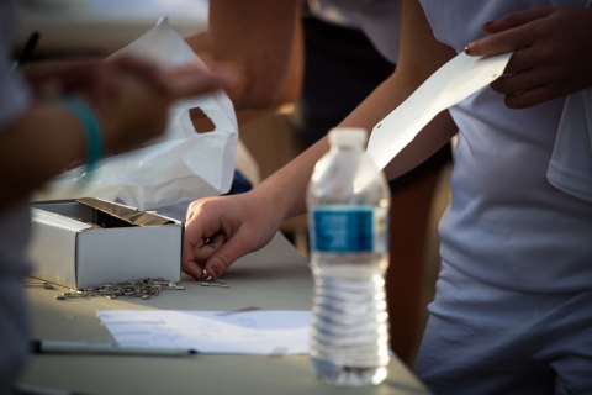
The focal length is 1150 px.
Q1. I'd like to know the width of the plastic water bottle located at (349, 262). Use millimetres.
A1. about 59 millimetres

Q2. The pile of metal pin located at (125, 289) or the black pen located at (105, 348): which one is nearer the camera?
A2. the black pen

Q3. Which would be longer on a tape measure, the pile of metal pin located at (125, 289) or the plastic water bottle located at (349, 262)?
A3. the plastic water bottle

Q4. How wide must the gripper open to fit around the black pen located at (105, 348)? Use millimetres.
A4. about 8 millimetres

